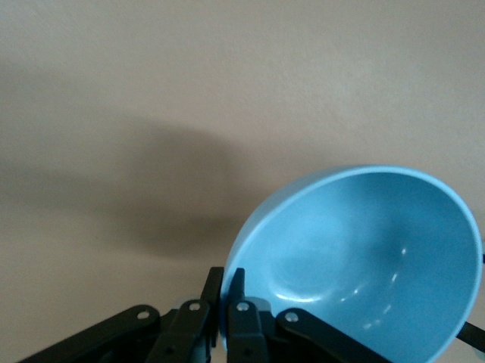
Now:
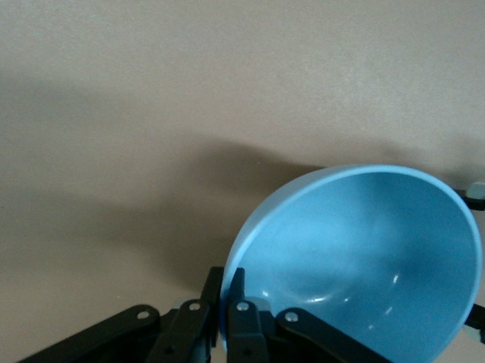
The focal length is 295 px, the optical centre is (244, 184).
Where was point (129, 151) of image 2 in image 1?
[186, 196]
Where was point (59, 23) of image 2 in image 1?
[143, 112]
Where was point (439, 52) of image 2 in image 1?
[403, 122]
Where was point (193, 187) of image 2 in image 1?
[230, 219]
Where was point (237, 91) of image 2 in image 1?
[263, 153]
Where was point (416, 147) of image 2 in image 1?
hidden
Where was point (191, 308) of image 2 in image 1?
on the gripper
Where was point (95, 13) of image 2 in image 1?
[168, 105]
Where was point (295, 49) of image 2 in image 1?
[304, 123]
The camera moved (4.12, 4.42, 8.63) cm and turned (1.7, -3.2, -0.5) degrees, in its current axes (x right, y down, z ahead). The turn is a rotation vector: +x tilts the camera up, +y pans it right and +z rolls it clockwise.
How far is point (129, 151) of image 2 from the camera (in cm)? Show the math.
Match in image 1: (186, 196)
Lens distortion: small
With the camera's turn undone = (186, 196) rotated by (-1.7, 3.2, 0.5) degrees = (203, 204)
Disparity in x = 203 - 129 = 74 px
Pixels from centre = 203 - 244 = -41 px
Depth = (focal length * move right - pixels from centre * move ahead) / disparity = (295 * 4.12 - (-41) * 8.63) / 74 = (1215.4 - (-353.83)) / 74 = 1569.23 / 74 = 21.2 cm
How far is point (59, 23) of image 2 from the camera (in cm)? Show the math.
Match in image 1: (143, 112)
Lens distortion: small
With the camera's turn undone = (143, 112) rotated by (-1.7, 3.2, 0.5) degrees = (162, 122)
Disparity in x = 162 - 59 = 103 px
Pixels from centre = 162 - 244 = -82 px
Depth = (focal length * move right - pixels from centre * move ahead) / disparity = (295 * 4.12 - (-82) * 8.63) / 103 = (1215.4 - (-707.66)) / 103 = 1923.06 / 103 = 18.7 cm
